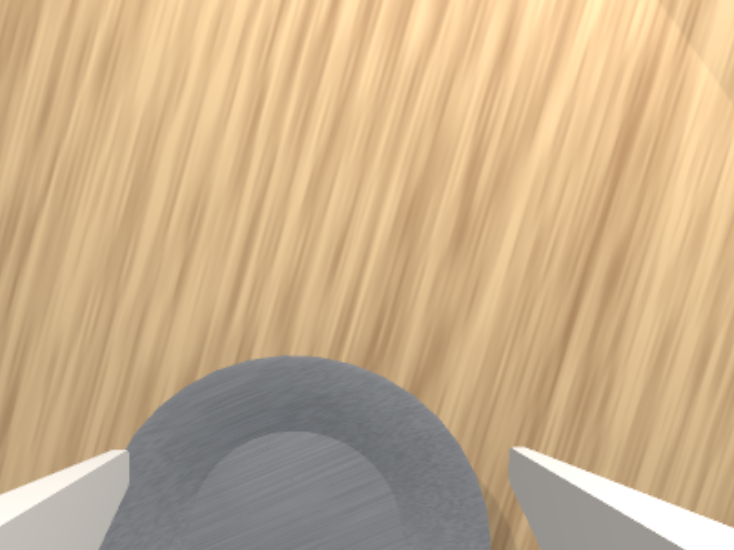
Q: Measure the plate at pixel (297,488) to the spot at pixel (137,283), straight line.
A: 126 mm.
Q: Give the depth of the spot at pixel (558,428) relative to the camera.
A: 354 mm.
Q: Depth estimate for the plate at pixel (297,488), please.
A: 346 mm.
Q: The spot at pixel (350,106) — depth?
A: 338 mm.
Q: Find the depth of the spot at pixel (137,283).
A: 339 mm.
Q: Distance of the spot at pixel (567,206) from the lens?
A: 347 mm.
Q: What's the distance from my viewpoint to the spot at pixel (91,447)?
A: 343 mm.
